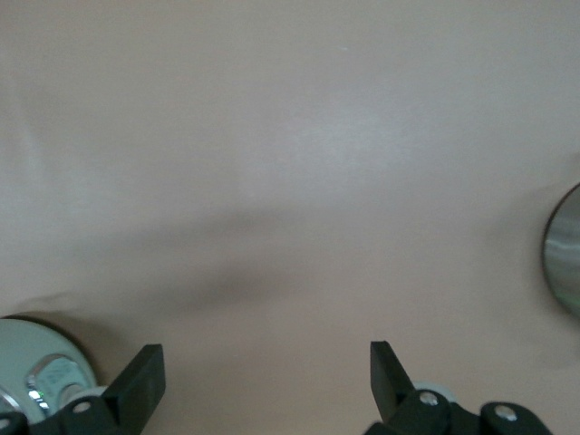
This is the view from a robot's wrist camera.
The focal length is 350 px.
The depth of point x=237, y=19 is 0.466 m.
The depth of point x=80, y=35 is 0.470 m.
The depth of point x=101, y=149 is 0.488 m.
